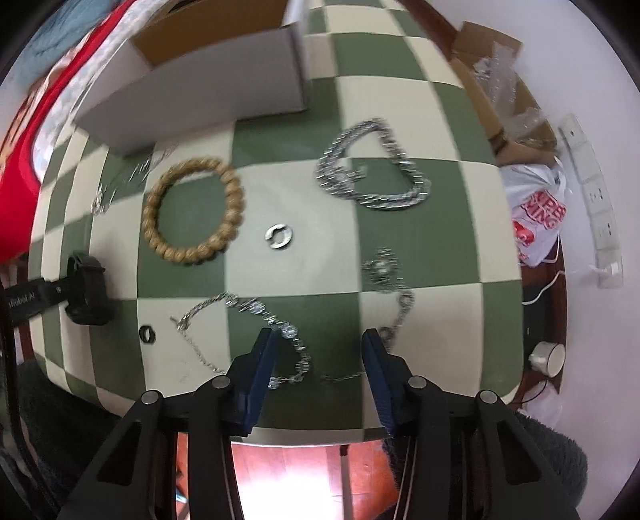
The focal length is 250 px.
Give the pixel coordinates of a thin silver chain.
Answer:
(256, 310)

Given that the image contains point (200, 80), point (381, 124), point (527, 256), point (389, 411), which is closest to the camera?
point (389, 411)

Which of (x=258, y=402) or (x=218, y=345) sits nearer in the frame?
(x=258, y=402)

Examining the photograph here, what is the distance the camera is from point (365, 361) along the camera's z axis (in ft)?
0.359

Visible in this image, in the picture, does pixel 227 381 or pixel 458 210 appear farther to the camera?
pixel 458 210

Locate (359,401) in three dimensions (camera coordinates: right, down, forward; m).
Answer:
(0.023, 0.073, 0.124)

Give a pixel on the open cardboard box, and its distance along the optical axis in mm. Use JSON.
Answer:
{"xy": [200, 84], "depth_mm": 105}

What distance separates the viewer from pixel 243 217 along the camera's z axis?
139 mm

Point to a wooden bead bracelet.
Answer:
(192,210)

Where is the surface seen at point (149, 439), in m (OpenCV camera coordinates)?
(-0.045, 0.045, 0.043)

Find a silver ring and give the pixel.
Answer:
(279, 236)

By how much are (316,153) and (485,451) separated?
162 millimetres

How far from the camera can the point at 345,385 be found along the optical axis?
0.126m

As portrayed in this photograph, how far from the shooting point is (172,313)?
13.8 centimetres

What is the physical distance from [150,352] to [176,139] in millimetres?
162

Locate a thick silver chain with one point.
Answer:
(374, 174)

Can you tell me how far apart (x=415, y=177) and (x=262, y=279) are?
0.357ft

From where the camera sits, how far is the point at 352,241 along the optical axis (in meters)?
0.133

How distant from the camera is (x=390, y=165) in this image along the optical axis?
0.443 feet

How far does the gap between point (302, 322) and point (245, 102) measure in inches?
5.70

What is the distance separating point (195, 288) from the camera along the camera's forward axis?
0.452 ft

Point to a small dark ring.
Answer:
(146, 334)

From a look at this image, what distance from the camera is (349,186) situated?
136 mm
